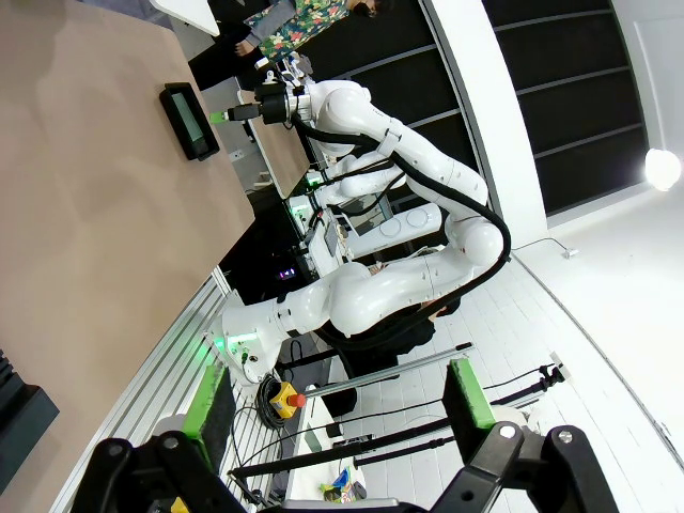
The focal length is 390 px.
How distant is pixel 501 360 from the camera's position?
313.1cm

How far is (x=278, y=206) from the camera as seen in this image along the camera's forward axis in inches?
74.78

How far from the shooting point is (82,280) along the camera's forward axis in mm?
390

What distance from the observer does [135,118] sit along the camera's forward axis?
59.5 centimetres

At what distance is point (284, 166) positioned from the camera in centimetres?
206.1

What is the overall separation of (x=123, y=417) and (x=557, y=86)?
17.732 feet

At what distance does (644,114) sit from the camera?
407.7 centimetres

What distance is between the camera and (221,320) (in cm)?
93.7

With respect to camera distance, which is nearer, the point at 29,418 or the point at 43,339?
the point at 29,418

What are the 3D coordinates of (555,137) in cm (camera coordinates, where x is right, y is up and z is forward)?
(281.4, 164.6, 436.8)

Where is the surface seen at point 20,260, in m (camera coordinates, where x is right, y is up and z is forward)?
(-0.332, 0.002, 0.303)

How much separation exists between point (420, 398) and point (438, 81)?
11.569 feet

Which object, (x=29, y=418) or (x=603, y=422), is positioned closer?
(x=29, y=418)

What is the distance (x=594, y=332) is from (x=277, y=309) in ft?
10.033

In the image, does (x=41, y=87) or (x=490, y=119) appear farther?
(x=490, y=119)

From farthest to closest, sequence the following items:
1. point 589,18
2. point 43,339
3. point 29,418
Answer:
1. point 589,18
2. point 43,339
3. point 29,418

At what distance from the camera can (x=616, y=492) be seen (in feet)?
5.205

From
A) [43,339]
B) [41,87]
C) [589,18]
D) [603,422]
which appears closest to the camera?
[43,339]

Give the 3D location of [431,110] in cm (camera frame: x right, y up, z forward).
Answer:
(108.7, 183.3, 434.3)

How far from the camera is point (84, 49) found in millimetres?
472

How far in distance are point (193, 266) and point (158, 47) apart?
1.814 feet

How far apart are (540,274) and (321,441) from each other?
366.0 cm

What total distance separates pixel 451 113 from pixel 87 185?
4.572 m
